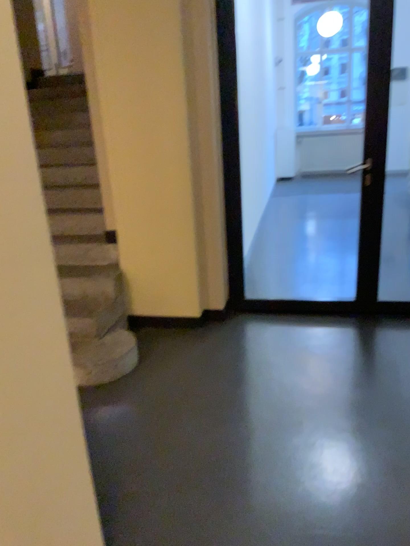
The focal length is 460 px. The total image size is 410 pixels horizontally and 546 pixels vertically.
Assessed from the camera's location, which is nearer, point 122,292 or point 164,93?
point 164,93

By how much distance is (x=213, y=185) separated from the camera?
10.1 feet

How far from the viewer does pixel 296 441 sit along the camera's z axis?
2100 mm

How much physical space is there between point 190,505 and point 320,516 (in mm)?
493

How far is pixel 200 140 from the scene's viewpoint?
2951mm

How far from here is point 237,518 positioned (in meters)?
1.72

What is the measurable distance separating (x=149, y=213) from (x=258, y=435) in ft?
5.18

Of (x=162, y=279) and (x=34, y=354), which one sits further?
(x=162, y=279)

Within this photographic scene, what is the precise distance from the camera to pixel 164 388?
8.46ft

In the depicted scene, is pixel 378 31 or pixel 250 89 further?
pixel 250 89

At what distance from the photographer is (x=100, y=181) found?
3.15 m

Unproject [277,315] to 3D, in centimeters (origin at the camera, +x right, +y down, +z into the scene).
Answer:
(55, 36, 342)

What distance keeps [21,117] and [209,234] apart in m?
2.31

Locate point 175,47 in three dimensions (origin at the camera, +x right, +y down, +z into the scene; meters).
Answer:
(-0.17, -1.30, 2.71)

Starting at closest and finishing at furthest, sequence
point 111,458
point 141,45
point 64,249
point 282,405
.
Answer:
point 111,458
point 282,405
point 141,45
point 64,249

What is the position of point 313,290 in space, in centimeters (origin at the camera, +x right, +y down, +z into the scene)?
(86, 18, 359)

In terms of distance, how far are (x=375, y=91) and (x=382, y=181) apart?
57 cm

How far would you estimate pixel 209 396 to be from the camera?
248 cm

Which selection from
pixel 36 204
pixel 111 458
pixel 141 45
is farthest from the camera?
pixel 141 45

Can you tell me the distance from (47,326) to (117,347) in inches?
69.8

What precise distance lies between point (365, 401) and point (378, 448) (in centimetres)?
37

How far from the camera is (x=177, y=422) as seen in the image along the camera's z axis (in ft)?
7.48

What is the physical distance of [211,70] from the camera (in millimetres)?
2811
